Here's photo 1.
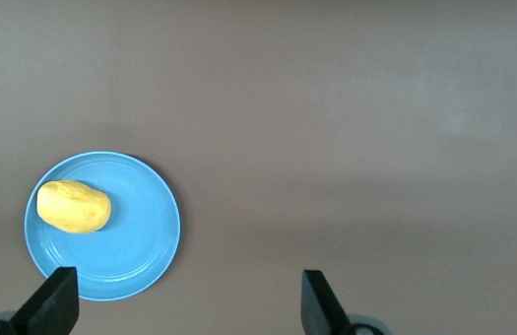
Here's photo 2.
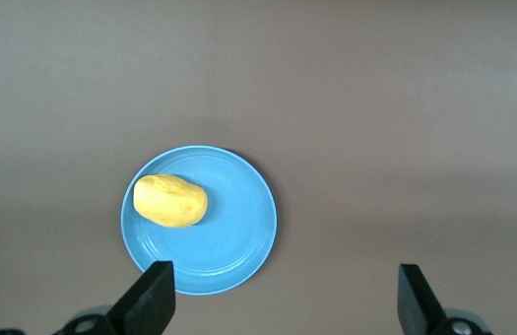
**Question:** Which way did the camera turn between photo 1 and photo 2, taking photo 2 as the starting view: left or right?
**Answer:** right

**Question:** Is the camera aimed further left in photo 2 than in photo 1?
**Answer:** yes

